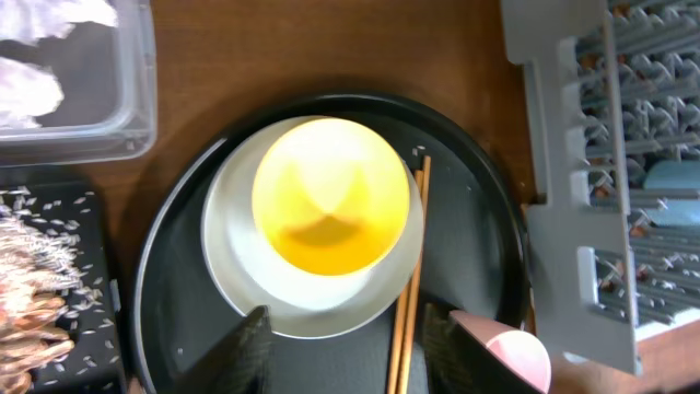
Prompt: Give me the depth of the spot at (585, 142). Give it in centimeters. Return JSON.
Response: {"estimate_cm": 32.4}

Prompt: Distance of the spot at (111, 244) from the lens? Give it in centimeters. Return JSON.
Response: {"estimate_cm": 27.5}

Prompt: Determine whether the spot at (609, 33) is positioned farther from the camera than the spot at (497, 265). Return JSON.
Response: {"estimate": false}

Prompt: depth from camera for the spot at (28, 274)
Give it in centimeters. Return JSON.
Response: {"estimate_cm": 25.2}

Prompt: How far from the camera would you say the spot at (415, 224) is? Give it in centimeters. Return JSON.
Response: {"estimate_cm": 32.9}

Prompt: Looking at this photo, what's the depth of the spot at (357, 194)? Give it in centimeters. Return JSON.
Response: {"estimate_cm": 32.0}

